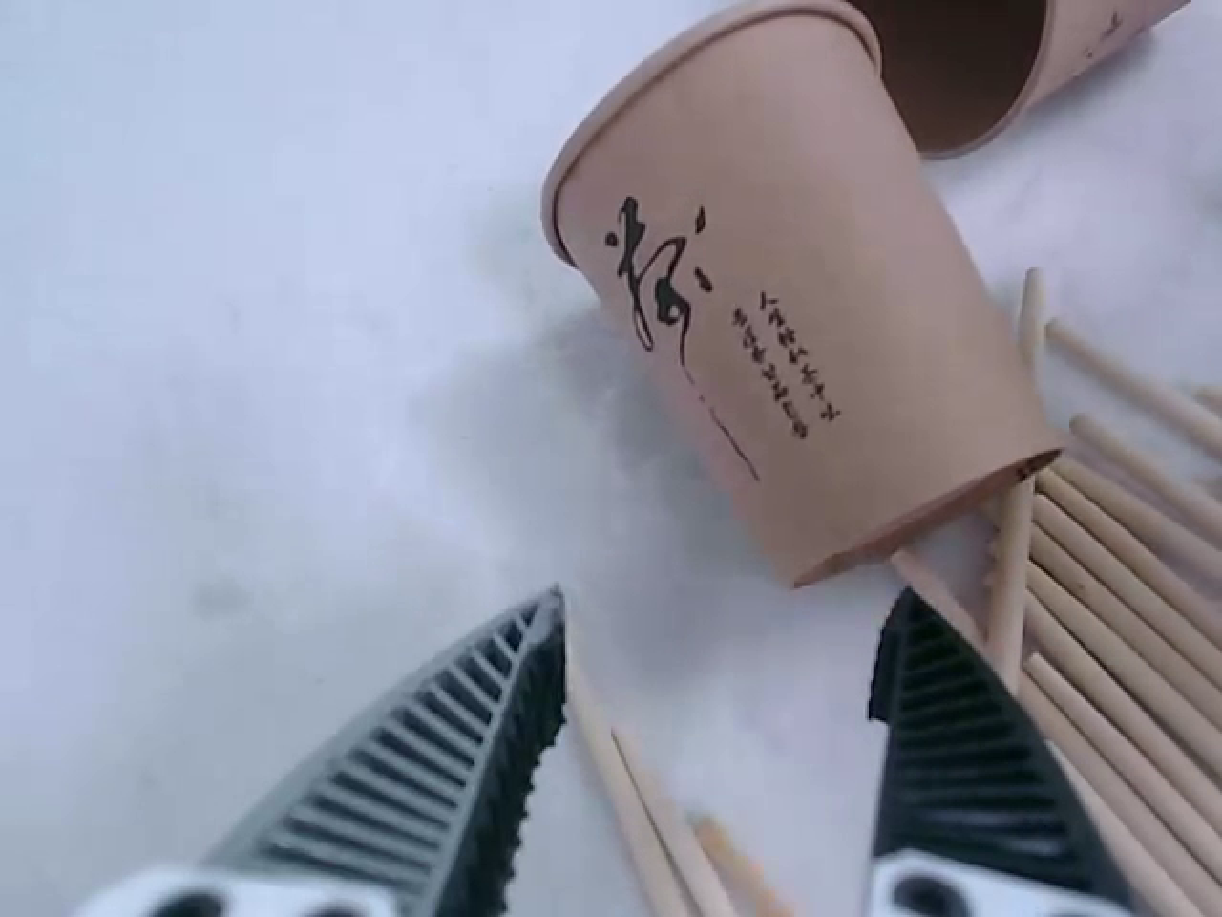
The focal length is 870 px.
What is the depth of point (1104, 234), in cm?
18.7
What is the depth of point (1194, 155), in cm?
19.2
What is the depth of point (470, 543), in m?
0.172
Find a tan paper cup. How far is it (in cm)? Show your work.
Position in the image: (745, 209)
Opposite edges: (649, 370), (941, 207)
Size in the image = √((941 - 649)² + (370 - 207)²) = 334 px
Real size ≈ 5.2 cm
Depth = focal length · real size / size in the image = 870 · 5.2 / 334 = 13.5 cm
